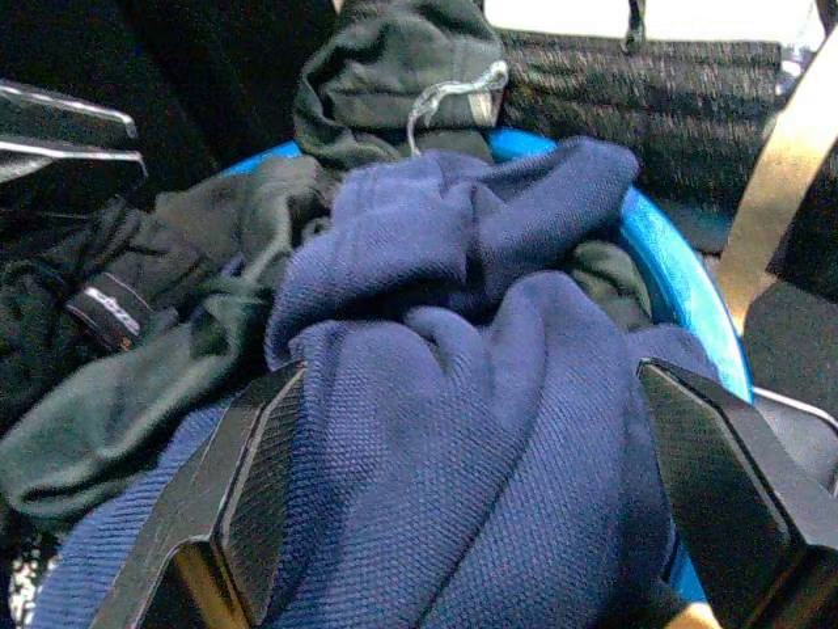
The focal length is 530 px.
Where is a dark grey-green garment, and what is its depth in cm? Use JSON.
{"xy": [97, 431], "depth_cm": 13.2}
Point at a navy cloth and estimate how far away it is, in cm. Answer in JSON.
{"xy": [475, 484], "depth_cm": 10.1}
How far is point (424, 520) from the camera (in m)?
0.097
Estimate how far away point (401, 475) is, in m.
0.101
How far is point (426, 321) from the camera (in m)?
0.136
